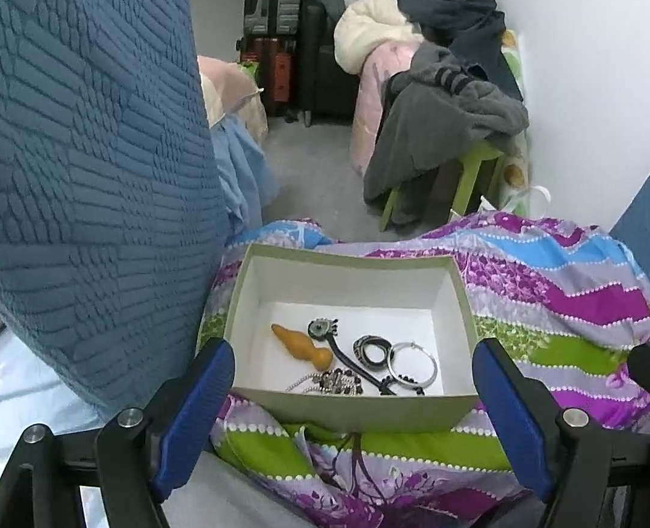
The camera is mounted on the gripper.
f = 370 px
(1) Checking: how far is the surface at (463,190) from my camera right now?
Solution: About 0.939 metres.
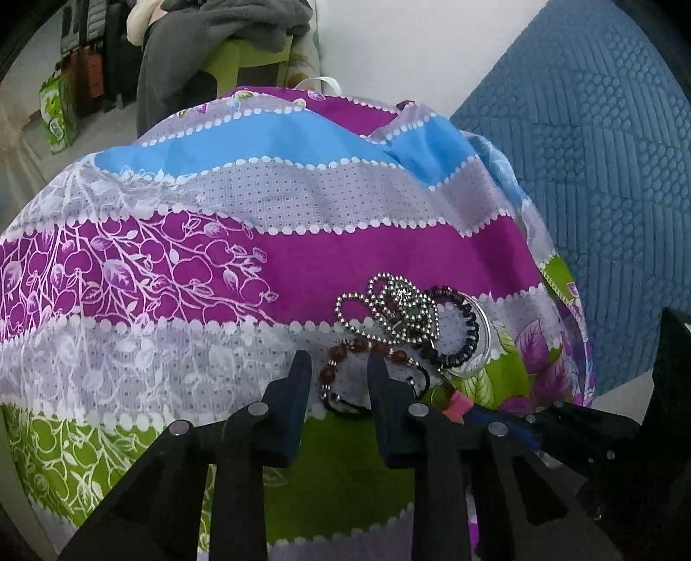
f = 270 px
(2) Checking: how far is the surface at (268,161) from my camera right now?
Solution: About 0.164 metres.
